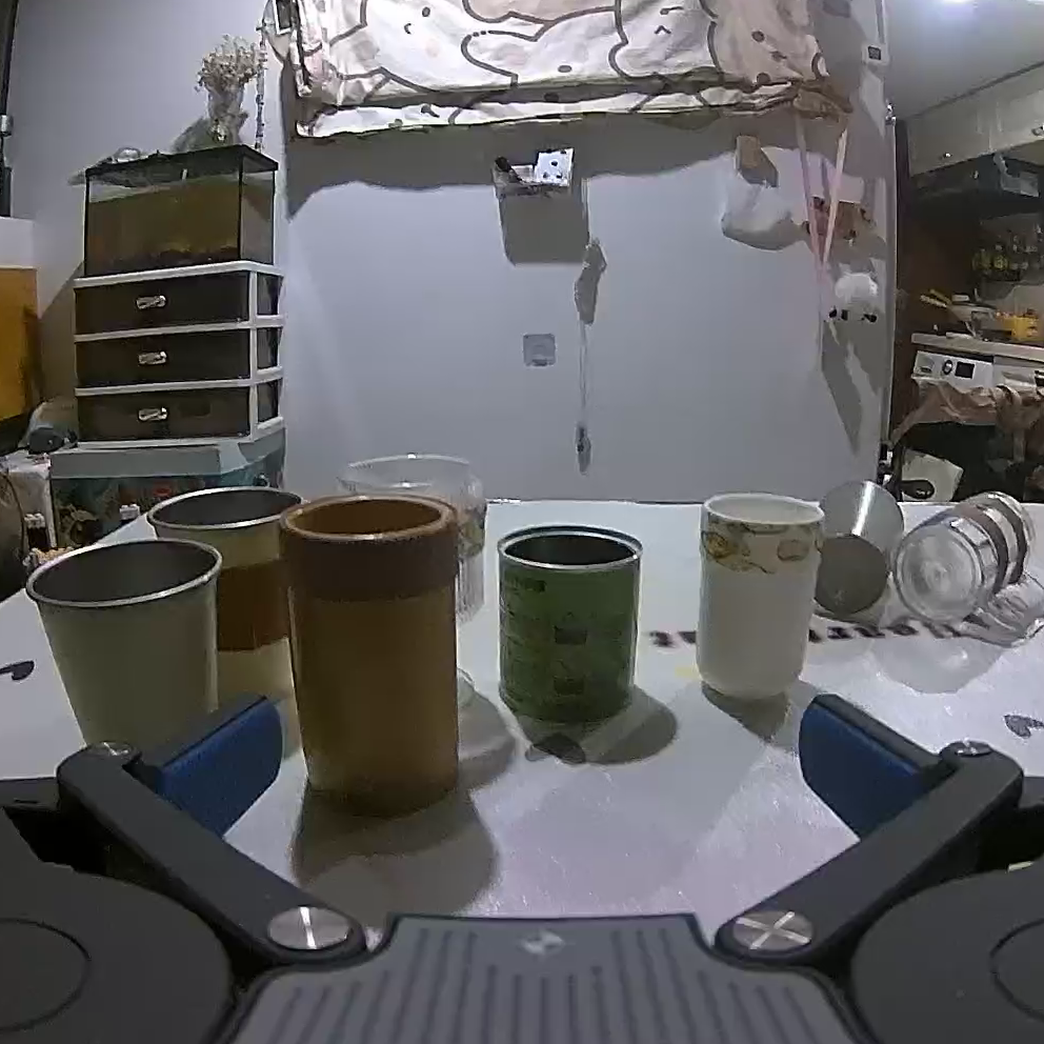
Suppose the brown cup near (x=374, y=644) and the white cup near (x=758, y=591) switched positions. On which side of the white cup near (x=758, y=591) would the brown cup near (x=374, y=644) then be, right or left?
right

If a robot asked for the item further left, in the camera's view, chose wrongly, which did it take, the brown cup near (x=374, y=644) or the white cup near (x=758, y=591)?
the white cup

